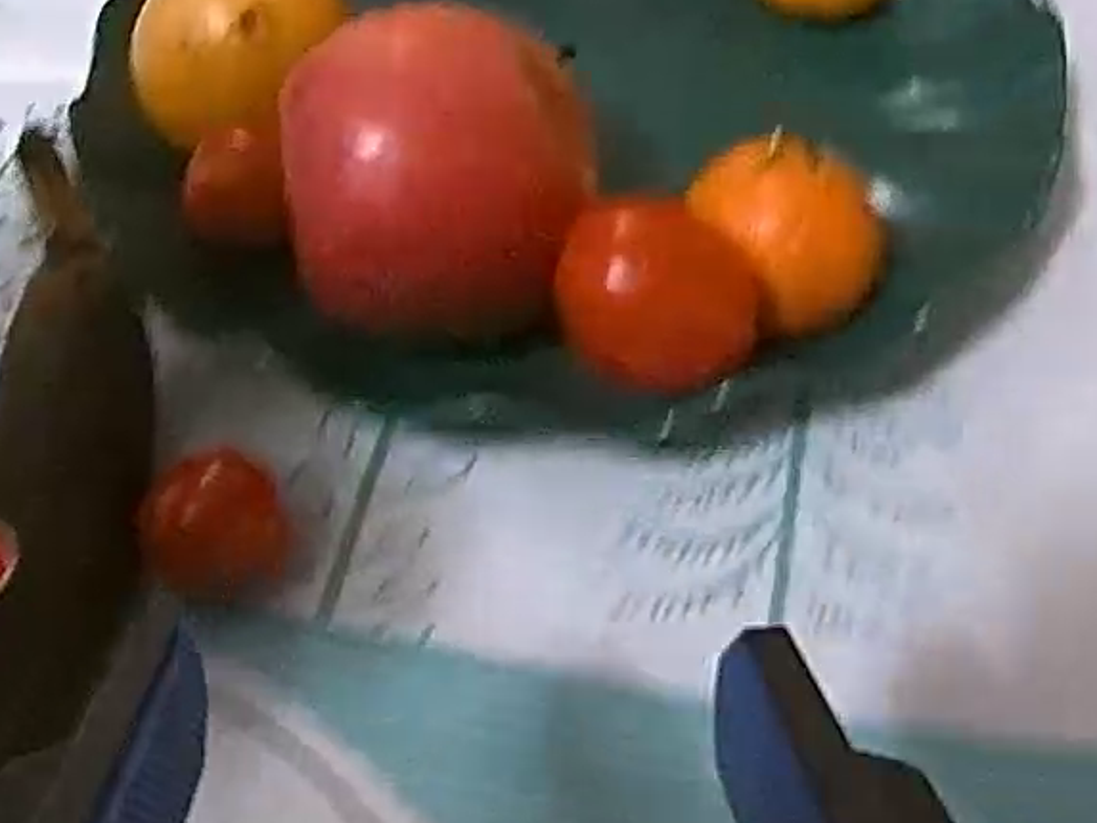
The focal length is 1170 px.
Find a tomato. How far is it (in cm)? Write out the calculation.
Location: (661, 303)
Edge pixels: (556, 294), (761, 294)
Apparent span = 761 - 556 = 205 px
Actual span ~ 3.5 cm
Distance from the camera = focal length * actual span / apparent span = 1170 * 3.5 / 205 = 20.0 cm
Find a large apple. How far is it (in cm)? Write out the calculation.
Location: (437, 140)
Edge pixels: (437, 2), (437, 337)
Apparent span = 337 - 2 = 335 px
Actual span ~ 6.1 cm
Distance from the camera = focal length * actual span / apparent span = 1170 * 6.1 / 335 = 21.3 cm
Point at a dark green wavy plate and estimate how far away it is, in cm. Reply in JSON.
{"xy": [948, 87], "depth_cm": 25.8}
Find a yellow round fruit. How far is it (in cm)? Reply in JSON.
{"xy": [224, 27], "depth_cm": 24.5}
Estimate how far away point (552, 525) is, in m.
0.214
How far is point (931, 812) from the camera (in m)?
0.086
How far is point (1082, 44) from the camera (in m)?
0.281
